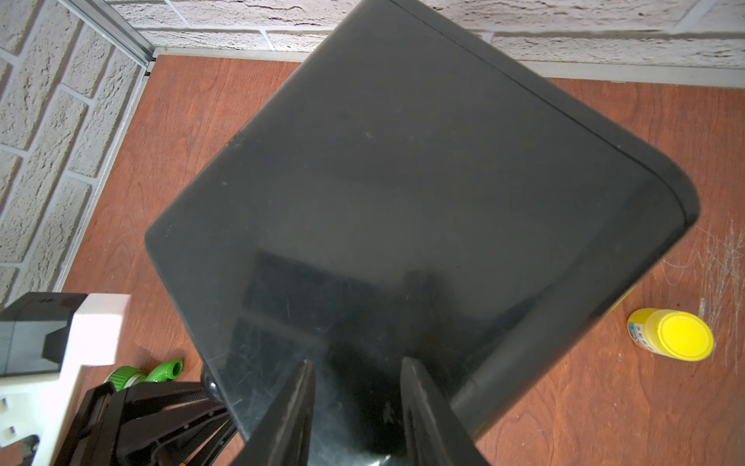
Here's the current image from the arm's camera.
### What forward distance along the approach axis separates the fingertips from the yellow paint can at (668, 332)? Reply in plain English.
The remaining forward travel before the fingers are even with the yellow paint can at (668, 332) is 3.3 in.

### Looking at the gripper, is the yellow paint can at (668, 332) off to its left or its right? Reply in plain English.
Relative to my fingers, the yellow paint can at (668, 332) is on my right.

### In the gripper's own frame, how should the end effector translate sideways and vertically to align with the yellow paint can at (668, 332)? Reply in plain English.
To line the gripper up with the yellow paint can at (668, 332) in its own frame, it should move 9.1 in to the right and 2.6 in down.

